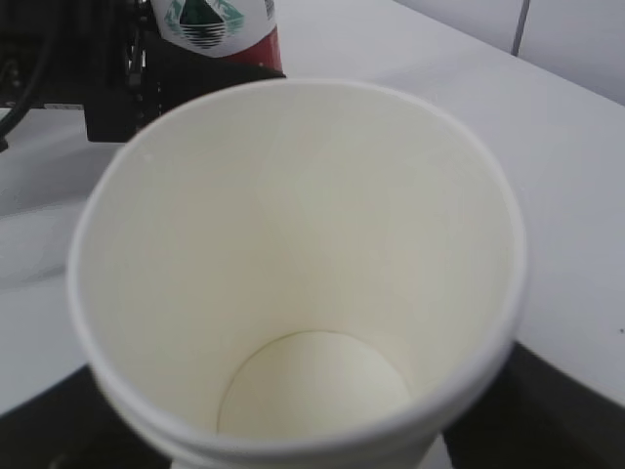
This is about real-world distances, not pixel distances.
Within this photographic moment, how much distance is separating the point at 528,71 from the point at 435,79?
74 mm

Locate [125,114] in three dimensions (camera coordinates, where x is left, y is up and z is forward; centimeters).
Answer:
(9.4, 5.1, 24.1)

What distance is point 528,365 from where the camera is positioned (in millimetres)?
79

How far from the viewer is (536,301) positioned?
22.4 centimetres

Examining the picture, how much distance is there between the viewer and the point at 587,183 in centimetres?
28.1

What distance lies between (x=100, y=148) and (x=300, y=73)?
6.95 inches

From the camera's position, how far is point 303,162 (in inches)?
4.60

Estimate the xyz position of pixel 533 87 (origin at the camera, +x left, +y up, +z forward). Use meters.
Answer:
(-0.166, 0.098, 0.367)

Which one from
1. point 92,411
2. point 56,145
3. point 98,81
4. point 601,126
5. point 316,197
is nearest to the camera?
point 92,411

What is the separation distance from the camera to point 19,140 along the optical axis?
1.254ft

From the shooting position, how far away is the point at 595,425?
0.07 meters

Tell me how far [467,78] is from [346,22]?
0.17 meters

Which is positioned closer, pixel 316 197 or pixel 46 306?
pixel 316 197

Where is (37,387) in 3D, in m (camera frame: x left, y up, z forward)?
(0.124, -0.076, 0.217)

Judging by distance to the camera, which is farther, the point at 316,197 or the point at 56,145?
the point at 56,145

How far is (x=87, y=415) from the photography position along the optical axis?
0.229ft

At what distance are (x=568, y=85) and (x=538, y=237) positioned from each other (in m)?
0.17

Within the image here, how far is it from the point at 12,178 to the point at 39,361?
0.567 feet

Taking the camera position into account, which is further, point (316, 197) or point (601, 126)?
point (601, 126)

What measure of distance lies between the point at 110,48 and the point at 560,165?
259 mm

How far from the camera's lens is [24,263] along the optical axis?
0.28 m

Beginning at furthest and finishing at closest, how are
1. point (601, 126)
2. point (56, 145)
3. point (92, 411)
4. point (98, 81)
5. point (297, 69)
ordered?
point (297, 69) > point (56, 145) > point (601, 126) > point (98, 81) > point (92, 411)

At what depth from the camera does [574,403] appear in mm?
70
